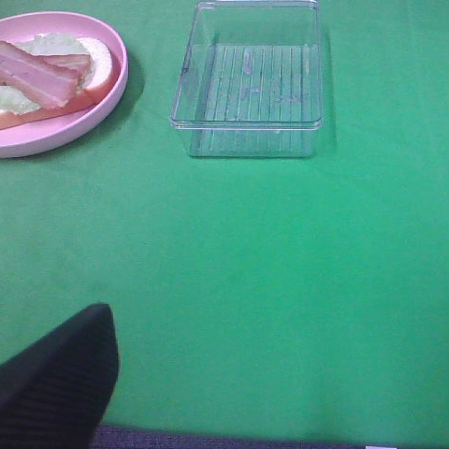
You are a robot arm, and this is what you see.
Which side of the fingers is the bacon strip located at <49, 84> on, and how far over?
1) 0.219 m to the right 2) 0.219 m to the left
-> 2)
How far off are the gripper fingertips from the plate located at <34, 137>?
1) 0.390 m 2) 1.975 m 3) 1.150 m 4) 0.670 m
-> 1)
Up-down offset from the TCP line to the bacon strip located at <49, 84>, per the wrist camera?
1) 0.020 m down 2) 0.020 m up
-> 2)
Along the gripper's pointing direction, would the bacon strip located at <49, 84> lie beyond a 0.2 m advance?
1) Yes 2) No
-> 1)
